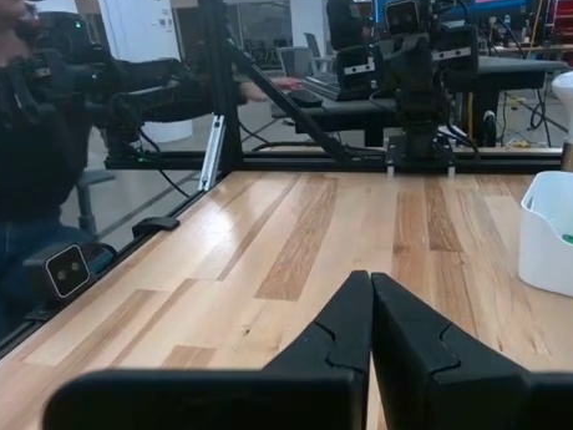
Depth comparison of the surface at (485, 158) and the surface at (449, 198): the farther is the surface at (485, 158).
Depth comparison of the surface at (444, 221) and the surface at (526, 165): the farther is the surface at (526, 165).
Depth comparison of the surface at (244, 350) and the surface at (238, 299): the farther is the surface at (238, 299).
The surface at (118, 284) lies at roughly 46.1 cm from the camera.
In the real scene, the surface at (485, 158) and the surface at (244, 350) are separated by 59.8 cm, point to point.
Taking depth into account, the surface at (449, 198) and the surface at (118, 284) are 46.3 cm apart.
